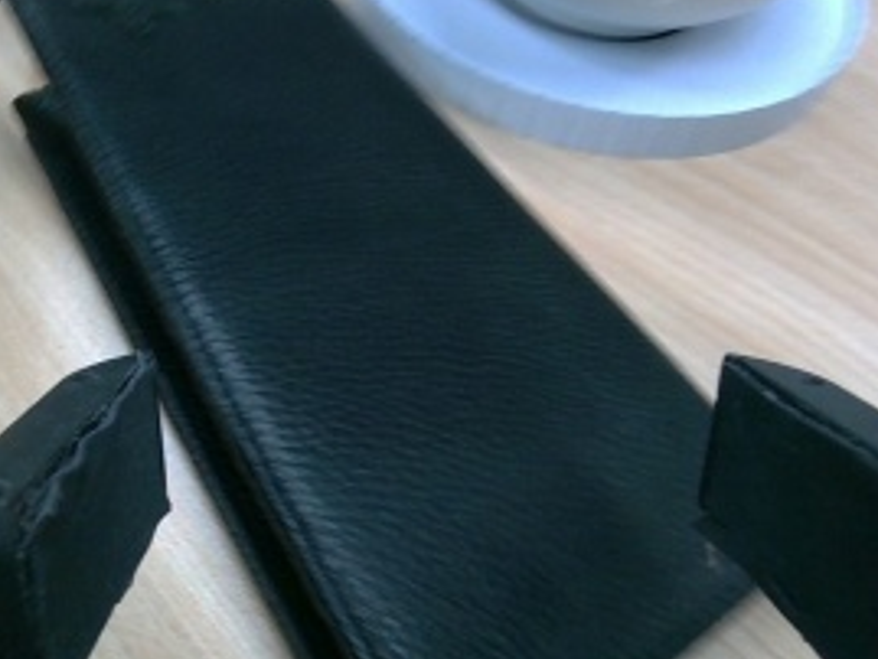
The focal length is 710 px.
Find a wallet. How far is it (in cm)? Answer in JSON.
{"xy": [442, 422], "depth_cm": 13.7}
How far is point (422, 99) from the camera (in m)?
0.196
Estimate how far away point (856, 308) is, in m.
0.178
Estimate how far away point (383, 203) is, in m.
0.170
